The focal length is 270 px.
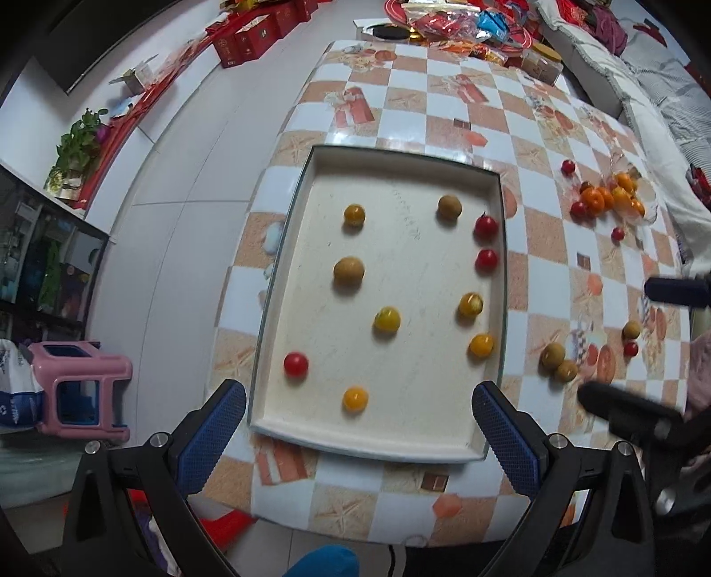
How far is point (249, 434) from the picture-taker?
0.233 m

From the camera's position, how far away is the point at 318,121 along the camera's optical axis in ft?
1.011

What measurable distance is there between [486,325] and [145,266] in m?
1.249

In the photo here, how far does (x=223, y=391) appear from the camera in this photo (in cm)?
9.3

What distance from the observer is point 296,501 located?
0.707ft

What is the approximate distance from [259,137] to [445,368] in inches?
48.50

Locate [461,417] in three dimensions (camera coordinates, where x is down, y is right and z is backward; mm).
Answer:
(108, 97, -229)

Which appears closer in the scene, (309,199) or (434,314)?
(434,314)

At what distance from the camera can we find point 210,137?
1043mm

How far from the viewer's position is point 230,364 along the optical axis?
0.808 ft

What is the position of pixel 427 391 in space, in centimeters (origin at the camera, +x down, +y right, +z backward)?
(8.1, 6.3, -23.5)

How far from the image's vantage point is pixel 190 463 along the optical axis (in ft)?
0.203

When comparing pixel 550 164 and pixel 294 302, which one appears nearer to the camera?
pixel 294 302

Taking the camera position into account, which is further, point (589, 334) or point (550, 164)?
point (550, 164)

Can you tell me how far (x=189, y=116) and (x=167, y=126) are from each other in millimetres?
151

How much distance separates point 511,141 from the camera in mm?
296

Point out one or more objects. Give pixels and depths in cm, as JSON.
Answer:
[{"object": "cream tray", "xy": [284, 275], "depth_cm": 25.5}]

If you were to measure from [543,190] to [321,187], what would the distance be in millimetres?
284
